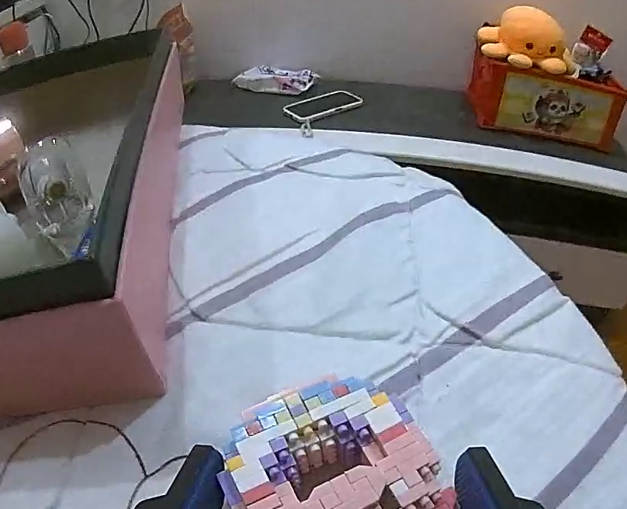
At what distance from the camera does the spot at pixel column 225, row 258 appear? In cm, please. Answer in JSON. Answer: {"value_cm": 18.8}
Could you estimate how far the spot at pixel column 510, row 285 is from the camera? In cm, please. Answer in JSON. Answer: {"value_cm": 17.4}
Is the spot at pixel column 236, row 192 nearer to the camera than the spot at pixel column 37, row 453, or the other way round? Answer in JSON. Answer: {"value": "spot at pixel column 37, row 453"}
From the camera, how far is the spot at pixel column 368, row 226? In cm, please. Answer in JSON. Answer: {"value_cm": 20.0}
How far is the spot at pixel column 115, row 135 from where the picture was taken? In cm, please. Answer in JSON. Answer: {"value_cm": 27.6}
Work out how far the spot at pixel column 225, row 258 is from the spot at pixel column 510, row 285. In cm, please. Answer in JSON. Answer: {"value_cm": 11.2}
